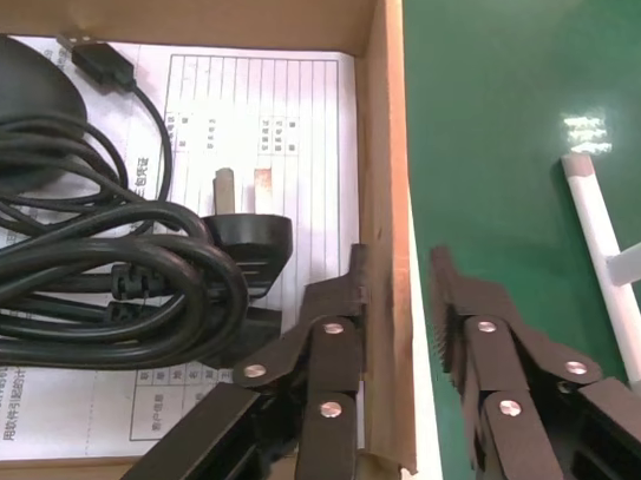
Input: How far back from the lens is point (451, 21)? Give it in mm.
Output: roughly 1006 mm
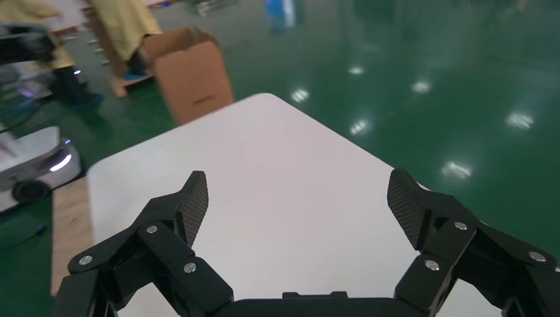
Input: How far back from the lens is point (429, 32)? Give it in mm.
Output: roughly 2440 mm
